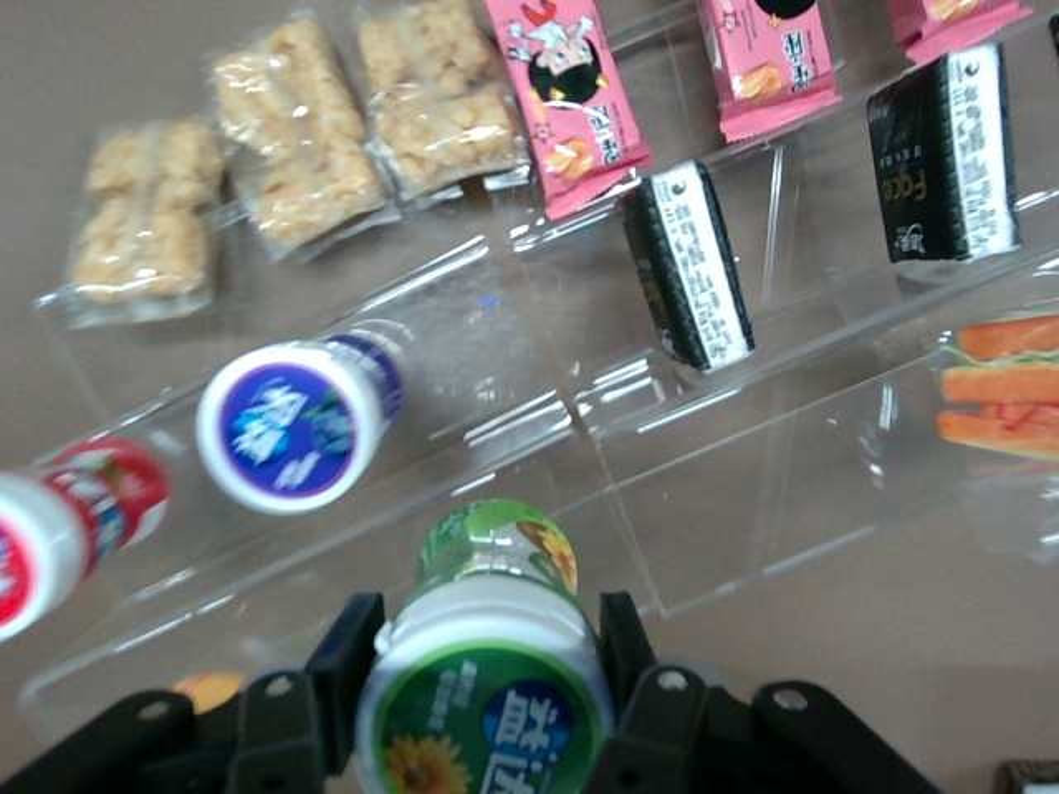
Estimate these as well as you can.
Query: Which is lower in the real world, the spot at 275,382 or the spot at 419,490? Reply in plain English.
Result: The one that's lower is the spot at 419,490.
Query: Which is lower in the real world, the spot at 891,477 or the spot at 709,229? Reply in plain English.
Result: Of the spot at 891,477 and the spot at 709,229, the spot at 891,477 is lower.
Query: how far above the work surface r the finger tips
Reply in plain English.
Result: The tool tip's height over the work surface is 230 millimetres.
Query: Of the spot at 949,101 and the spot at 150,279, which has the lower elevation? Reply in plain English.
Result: Of the spot at 949,101 and the spot at 150,279, the spot at 150,279 is lower.
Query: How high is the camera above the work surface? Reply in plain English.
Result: The lens's height over the work surface is 375 millimetres.
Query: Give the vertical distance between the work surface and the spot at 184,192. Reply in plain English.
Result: Relative to the work surface, the height of the spot at 184,192 is 38 millimetres.
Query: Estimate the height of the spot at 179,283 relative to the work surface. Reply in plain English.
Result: The spot at 179,283 is 58 millimetres above the work surface.
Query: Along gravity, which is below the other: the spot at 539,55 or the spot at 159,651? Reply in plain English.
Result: Of the spot at 539,55 and the spot at 159,651, the spot at 539,55 is lower.
